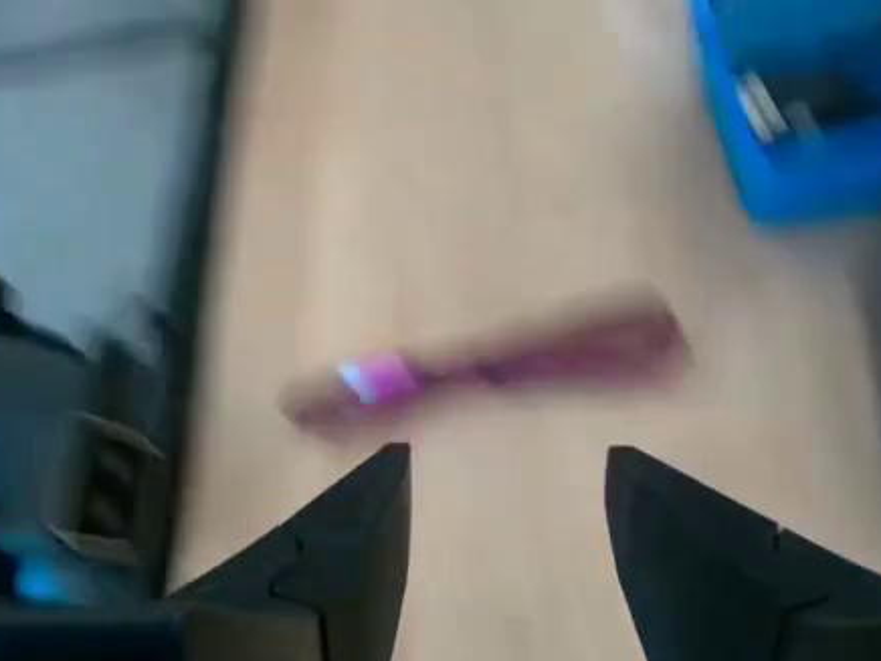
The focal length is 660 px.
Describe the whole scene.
A gripper with two dark fingers is over a light, wood-coloured surface, and a narrow pinkish-purple item lies ahead of it. A blue container holding something dark is partly visible at the upper right, and there are dark and grey shapes beyond the table edge on the left. The picture is blurred, so fine details are hard to make out.
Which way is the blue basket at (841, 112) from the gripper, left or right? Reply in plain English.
Confirmed: right.
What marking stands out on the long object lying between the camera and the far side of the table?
A bright pink and pale blue patch
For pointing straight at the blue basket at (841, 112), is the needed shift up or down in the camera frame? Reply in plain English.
Should be up.
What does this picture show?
A blurry view past two dark gripper fingers shows a long pinkish-purple object on a light tabletop, with part of a blue container nearby.
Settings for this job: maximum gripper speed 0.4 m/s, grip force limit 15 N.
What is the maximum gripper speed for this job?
The maximum gripper speed is 0.4 m/s.
